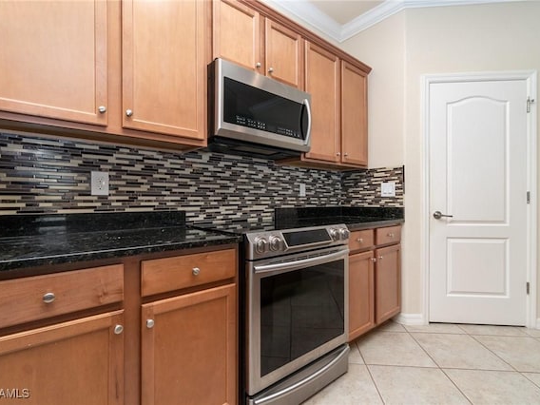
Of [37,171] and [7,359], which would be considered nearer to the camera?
[7,359]

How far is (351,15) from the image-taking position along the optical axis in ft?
8.66

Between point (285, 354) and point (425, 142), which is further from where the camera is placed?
point (425, 142)

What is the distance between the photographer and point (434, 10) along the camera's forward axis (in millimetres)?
2388

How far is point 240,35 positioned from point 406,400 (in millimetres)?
2231

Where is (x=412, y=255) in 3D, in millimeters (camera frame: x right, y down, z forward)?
(1255, 466, 2404)

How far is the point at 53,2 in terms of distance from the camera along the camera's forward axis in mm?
1036

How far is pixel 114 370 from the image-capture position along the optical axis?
919 millimetres

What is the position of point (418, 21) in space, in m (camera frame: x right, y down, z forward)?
(1.31, -1.60, 2.41)

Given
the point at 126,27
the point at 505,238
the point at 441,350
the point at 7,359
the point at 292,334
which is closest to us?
the point at 7,359

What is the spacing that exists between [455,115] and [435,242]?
113 centimetres

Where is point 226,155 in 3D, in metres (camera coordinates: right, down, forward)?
(-0.31, -0.34, 1.94)

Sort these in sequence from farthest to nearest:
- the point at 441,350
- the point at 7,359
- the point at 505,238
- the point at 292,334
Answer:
the point at 505,238, the point at 441,350, the point at 292,334, the point at 7,359

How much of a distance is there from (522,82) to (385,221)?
169cm

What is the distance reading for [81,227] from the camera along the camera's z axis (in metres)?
1.32

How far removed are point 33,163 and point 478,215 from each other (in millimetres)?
3110

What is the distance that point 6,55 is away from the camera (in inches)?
37.7

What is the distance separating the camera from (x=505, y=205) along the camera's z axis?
2325 mm

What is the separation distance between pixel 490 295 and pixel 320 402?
188cm

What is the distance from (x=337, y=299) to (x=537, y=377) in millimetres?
1249

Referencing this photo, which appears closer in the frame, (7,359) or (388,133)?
(7,359)

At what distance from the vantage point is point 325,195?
8.91 feet

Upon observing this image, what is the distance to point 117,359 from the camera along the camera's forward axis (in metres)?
0.93
